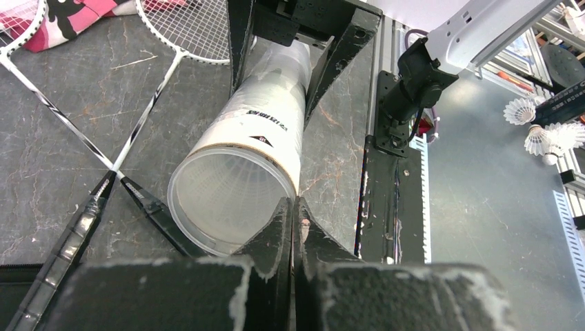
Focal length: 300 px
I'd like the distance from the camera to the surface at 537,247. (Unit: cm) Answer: approx. 56.1 cm
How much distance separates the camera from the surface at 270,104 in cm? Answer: approx. 19.2 cm
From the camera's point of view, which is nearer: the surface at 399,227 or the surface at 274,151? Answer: the surface at 274,151
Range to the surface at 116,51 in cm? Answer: approx. 44.0 cm
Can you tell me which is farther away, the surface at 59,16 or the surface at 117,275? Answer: the surface at 59,16
